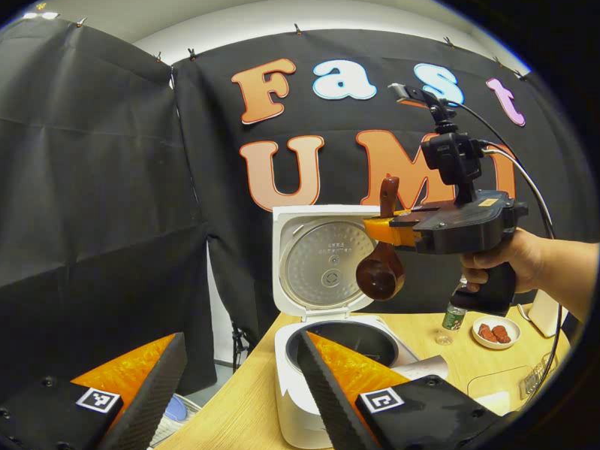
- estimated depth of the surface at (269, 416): 33 centimeters
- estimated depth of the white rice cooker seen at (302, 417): 20 centimeters
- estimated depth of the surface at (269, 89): 86 centimeters
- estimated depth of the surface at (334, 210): 42 centimeters
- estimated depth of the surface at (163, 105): 84 centimeters
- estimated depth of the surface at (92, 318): 40 centimeters
